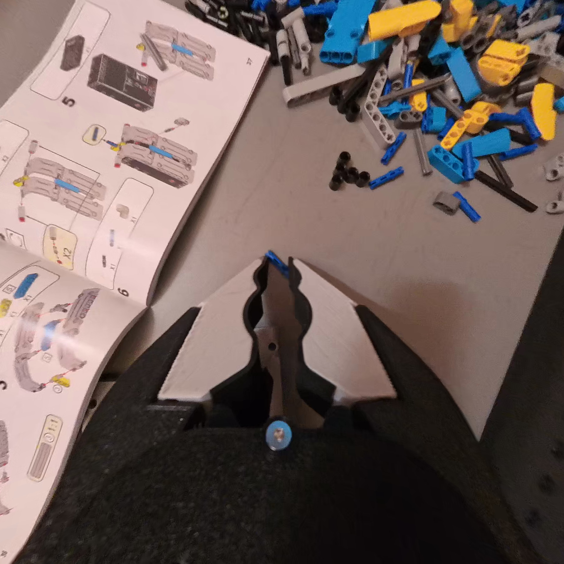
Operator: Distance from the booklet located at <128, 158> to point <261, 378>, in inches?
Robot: approx 6.2 inches
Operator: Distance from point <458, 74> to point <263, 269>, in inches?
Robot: approx 6.9 inches
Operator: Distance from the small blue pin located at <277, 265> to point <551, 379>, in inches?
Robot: approx 7.2 inches
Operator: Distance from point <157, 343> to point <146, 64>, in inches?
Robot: approx 7.2 inches
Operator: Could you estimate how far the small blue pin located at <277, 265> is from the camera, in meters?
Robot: Looks like 0.155 meters.
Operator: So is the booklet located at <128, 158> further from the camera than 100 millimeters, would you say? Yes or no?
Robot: yes
